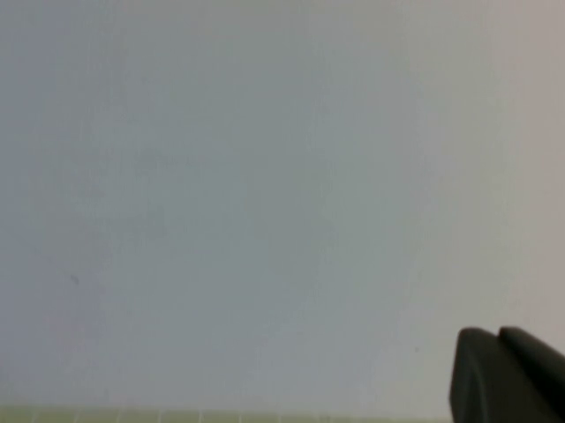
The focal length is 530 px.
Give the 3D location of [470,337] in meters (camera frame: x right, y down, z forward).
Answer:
(0.039, 0.024, 0.111)

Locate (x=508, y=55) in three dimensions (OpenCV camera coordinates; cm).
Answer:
(21.9, -16.2, 52.3)

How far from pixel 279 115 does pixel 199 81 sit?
8.4 cm

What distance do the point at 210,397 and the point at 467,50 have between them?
47.7 cm

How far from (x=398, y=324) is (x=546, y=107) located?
0.28 meters

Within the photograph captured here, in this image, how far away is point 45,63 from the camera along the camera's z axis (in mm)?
510

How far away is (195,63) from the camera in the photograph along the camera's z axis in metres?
0.51

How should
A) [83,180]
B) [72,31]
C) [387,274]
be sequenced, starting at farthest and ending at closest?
[387,274], [83,180], [72,31]

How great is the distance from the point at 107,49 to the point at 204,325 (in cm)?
30.8

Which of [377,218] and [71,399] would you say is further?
[71,399]

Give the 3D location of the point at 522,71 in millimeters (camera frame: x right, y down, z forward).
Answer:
(236, -148, 528)

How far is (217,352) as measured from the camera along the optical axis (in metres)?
0.62

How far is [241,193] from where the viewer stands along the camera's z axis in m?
0.56

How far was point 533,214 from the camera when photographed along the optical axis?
580 mm

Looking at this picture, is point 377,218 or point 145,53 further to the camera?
point 377,218

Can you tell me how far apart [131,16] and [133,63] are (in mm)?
41

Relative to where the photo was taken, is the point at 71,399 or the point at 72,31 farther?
the point at 71,399

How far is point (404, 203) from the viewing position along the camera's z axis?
56.9 centimetres

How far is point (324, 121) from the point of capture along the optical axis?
53.6 cm

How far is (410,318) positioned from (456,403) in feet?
1.70

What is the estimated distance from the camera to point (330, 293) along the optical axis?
1.974ft

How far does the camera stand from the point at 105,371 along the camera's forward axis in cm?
62.7

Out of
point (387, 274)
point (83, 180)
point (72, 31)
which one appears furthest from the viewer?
point (387, 274)
